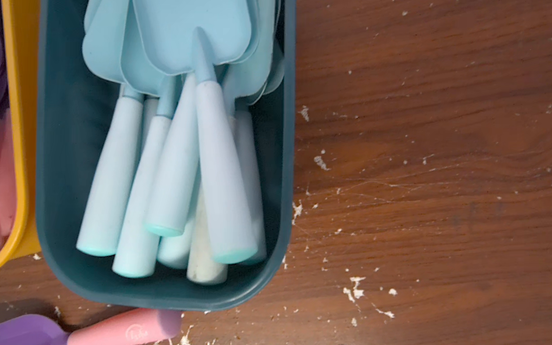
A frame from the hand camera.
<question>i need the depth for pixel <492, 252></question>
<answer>22.8cm</answer>
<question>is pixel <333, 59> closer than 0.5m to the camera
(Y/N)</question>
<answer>Y</answer>
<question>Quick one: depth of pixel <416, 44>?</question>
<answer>25.2cm</answer>
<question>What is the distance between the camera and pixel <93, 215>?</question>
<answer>18.8cm</answer>
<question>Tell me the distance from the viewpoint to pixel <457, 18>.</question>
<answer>25.3cm</answer>
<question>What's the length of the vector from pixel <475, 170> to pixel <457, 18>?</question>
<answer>10.8cm</answer>
